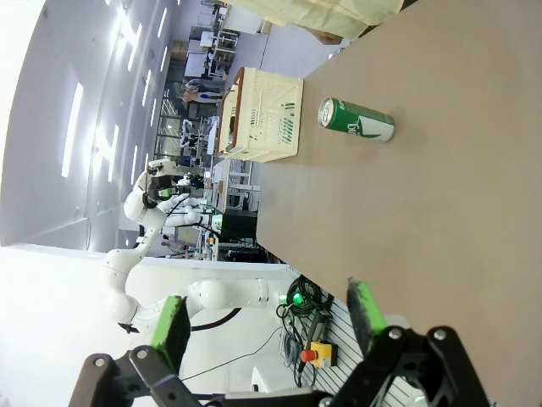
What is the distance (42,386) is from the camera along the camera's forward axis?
4.407 feet

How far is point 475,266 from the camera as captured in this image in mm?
326

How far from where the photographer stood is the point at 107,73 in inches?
144.30

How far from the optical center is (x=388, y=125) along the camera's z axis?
0.491 metres

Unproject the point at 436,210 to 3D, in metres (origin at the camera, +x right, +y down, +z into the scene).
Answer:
(0.247, 0.001, 0.404)

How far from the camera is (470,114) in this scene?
1.122ft

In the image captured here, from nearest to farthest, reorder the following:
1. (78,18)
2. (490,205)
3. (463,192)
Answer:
(490,205) → (463,192) → (78,18)

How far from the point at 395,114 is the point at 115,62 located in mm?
4691

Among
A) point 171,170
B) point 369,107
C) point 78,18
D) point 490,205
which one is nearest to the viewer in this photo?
point 490,205

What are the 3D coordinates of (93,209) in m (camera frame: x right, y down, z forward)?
(-2.742, -0.012, 4.129)

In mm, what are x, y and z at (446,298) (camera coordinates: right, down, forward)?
(249, 126, 365)

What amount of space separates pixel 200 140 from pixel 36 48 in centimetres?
390.0

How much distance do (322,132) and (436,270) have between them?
0.499m

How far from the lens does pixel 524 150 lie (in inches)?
10.28

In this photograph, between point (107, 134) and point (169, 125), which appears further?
point (169, 125)

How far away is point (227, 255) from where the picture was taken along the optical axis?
4.046 metres

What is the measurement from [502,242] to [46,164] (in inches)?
132.35

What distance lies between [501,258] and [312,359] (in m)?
0.702

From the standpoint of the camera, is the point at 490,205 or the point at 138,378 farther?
the point at 490,205

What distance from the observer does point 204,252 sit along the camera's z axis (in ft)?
11.806

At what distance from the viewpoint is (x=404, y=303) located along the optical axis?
0.447 metres

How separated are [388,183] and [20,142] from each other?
2702 millimetres

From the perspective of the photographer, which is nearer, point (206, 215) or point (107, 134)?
point (206, 215)
